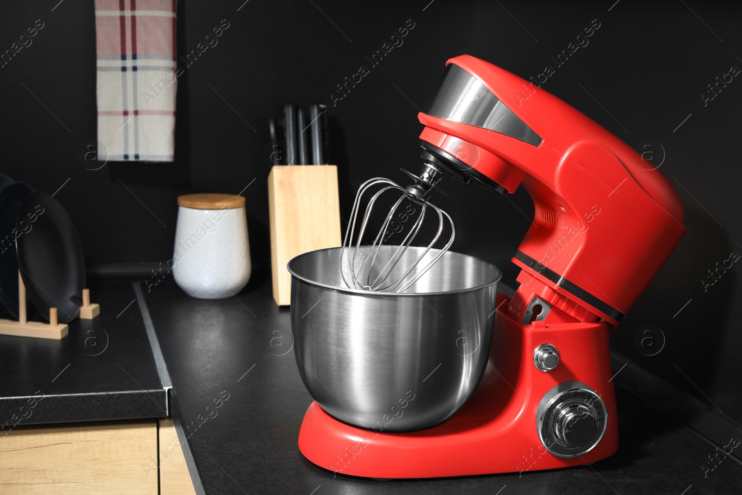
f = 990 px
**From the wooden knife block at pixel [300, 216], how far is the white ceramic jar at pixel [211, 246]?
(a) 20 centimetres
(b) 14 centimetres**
(b) 14 centimetres

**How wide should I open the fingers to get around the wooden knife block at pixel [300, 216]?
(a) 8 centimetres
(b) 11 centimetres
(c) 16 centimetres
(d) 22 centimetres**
(b) 11 centimetres

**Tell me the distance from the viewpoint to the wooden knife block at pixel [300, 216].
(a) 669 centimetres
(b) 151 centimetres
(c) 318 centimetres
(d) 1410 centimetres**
(b) 151 centimetres

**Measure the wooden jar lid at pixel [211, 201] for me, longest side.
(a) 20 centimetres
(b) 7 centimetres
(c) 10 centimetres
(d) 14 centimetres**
(c) 10 centimetres

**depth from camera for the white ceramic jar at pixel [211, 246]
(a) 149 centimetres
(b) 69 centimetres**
(a) 149 centimetres

